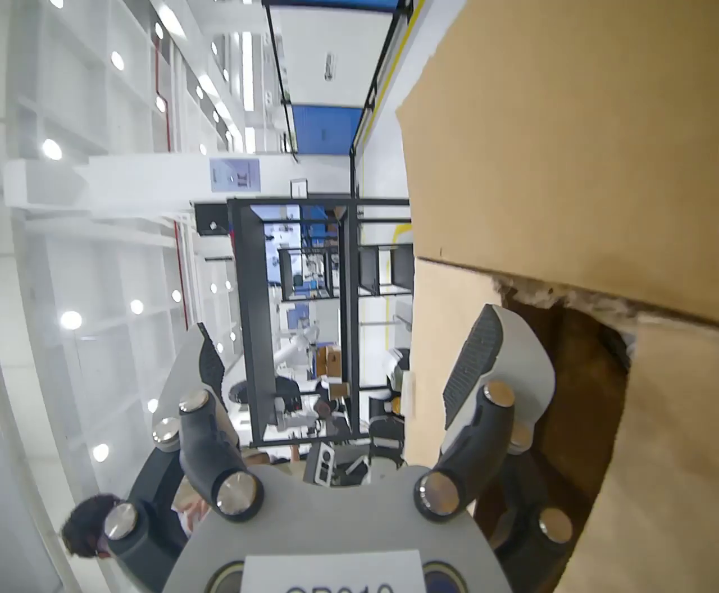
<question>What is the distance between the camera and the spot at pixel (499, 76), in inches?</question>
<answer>around 4.0 in</answer>
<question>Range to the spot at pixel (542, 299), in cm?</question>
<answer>around 11.0 cm</answer>
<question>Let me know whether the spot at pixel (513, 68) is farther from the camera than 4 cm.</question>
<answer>yes</answer>
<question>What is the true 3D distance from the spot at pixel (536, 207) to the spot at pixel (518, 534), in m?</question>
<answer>around 0.107 m</answer>
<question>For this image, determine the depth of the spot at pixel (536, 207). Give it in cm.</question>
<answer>around 10.0 cm</answer>
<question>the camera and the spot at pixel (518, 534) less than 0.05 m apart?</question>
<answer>no</answer>
